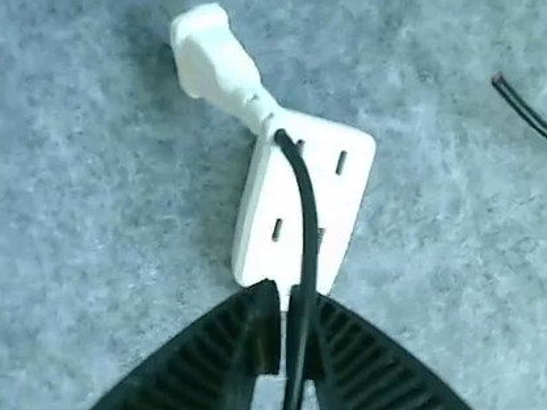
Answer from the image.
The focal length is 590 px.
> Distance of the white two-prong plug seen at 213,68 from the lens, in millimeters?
The camera is separated from the white two-prong plug seen at 213,68 by 144 millimeters.
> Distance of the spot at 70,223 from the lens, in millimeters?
The camera is separated from the spot at 70,223 by 164 millimeters.
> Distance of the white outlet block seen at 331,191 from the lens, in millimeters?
The camera is separated from the white outlet block seen at 331,191 by 162 millimeters.
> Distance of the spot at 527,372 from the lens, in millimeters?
The camera is separated from the spot at 527,372 by 203 millimeters.
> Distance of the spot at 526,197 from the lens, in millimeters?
The camera is separated from the spot at 526,197 by 191 millimeters.
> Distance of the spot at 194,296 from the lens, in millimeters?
The camera is separated from the spot at 194,296 by 174 millimeters.
